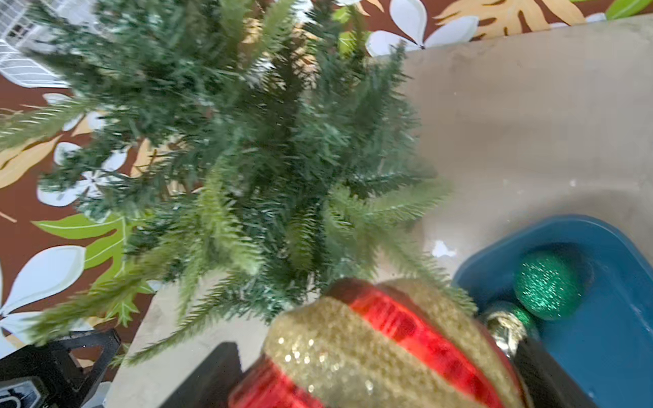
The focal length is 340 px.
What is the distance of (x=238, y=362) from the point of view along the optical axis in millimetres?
100

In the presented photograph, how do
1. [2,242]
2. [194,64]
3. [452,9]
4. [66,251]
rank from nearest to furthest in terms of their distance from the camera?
[194,64] → [452,9] → [2,242] → [66,251]

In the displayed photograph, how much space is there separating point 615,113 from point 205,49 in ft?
1.398

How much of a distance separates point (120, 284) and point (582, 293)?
355 millimetres

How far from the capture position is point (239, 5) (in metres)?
0.196

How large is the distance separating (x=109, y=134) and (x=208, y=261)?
92mm

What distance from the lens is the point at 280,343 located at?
0.078m

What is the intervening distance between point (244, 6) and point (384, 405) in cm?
20.2

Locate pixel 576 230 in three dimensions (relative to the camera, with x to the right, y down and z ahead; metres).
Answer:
(0.229, 0.023, 0.289)

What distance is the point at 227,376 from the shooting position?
3.59 inches

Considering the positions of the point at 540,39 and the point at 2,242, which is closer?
the point at 540,39

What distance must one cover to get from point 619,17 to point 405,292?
549mm

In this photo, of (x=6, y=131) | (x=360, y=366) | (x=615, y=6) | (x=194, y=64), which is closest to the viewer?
(x=360, y=366)

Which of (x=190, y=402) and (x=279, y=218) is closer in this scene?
(x=190, y=402)

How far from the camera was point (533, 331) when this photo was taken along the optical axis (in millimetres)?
295

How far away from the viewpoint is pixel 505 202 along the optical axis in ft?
1.266

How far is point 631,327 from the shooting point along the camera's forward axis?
27.8cm

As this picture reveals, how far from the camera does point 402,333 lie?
7.3 centimetres

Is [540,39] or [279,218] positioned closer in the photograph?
[279,218]

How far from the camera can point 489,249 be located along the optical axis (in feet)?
1.040

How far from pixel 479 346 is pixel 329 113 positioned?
5.26 inches

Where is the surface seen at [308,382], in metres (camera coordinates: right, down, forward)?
(-0.003, 0.032, 0.071)

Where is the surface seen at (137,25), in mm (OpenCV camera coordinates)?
(-85, -77, 163)
